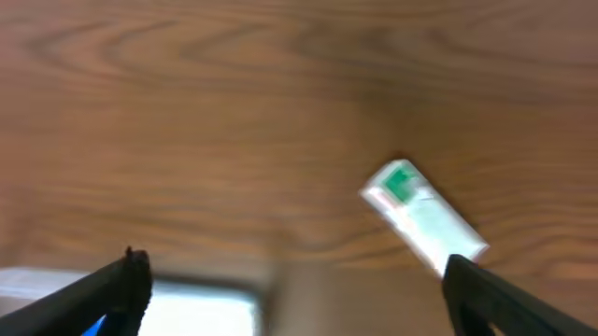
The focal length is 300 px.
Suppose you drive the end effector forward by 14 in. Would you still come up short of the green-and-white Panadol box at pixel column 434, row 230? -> no
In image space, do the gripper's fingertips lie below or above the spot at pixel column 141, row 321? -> above
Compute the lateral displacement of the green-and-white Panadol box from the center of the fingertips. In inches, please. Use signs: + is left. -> -5.4
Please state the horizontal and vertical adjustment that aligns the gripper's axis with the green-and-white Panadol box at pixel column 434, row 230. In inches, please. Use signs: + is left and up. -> (-5.4, -4.3)
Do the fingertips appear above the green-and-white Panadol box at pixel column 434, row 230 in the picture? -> no
